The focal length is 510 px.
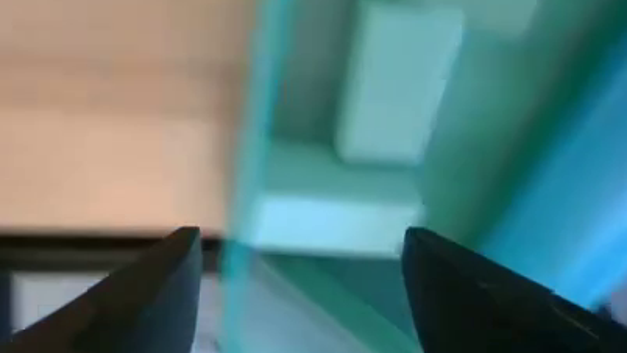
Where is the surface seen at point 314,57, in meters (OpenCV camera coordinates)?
(0.000, -0.042, 0.179)

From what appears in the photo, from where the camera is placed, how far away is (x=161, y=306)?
0.235 feet

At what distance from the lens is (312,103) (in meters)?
0.192

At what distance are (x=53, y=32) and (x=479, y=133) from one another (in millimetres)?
156

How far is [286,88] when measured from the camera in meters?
0.186

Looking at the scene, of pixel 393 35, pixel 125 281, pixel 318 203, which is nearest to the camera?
pixel 125 281

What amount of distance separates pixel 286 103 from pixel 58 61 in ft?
0.271

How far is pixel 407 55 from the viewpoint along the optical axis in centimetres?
16.1

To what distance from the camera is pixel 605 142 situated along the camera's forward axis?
170 millimetres

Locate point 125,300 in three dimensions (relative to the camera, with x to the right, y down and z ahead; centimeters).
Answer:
(-2.6, 1.7, 6.8)

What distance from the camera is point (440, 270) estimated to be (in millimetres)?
93

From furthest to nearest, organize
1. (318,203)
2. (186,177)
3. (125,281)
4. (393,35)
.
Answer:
(186,177) > (318,203) > (393,35) > (125,281)

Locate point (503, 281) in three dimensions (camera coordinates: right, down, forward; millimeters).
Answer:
(29, 16, 81)

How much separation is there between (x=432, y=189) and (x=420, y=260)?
11.4cm

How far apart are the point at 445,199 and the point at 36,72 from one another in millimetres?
166

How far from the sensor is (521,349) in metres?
0.072

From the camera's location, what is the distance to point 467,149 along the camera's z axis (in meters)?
0.200

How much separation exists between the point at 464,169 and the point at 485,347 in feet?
0.439

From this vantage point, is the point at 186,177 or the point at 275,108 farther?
the point at 186,177

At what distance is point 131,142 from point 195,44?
2.05 inches

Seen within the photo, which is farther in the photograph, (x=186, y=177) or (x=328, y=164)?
(x=186, y=177)

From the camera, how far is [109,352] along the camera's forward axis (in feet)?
0.182
